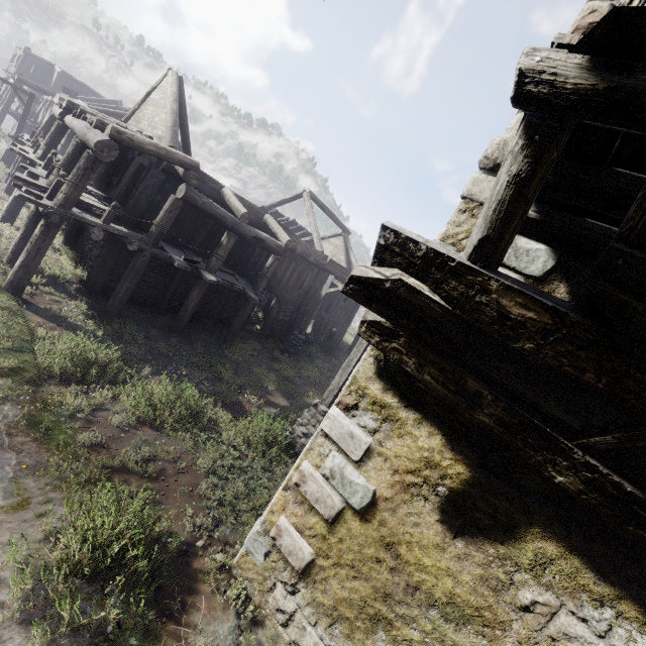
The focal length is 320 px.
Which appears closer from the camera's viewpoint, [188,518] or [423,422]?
[423,422]

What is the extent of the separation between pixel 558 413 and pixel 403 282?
1.68 m

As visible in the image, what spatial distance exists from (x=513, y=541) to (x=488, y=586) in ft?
1.81

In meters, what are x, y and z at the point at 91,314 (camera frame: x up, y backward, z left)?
(0.27, -10.16, 7.29)

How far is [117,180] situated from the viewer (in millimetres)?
13688

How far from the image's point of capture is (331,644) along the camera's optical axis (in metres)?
4.01

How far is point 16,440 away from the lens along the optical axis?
4996 millimetres

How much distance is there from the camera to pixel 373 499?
155 inches

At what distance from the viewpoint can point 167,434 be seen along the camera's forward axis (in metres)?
7.11

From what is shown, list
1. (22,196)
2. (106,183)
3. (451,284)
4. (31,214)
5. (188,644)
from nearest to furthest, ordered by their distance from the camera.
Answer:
(451,284)
(188,644)
(22,196)
(31,214)
(106,183)

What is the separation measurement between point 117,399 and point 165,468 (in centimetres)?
254

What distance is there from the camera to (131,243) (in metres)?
9.92

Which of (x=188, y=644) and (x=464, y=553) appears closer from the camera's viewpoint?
(x=464, y=553)

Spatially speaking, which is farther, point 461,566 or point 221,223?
point 221,223

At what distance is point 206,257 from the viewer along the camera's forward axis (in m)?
14.1

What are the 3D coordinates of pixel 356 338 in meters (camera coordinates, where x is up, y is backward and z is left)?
(-1.18, -24.27, -2.54)

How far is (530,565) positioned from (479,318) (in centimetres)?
254

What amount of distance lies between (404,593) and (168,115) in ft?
52.4

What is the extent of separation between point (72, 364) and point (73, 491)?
4065 mm

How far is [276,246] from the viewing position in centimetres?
1337

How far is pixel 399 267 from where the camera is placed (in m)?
3.08

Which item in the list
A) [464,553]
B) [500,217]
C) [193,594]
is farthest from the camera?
[193,594]

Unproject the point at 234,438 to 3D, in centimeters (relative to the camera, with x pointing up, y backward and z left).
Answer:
(-295, -825, 226)
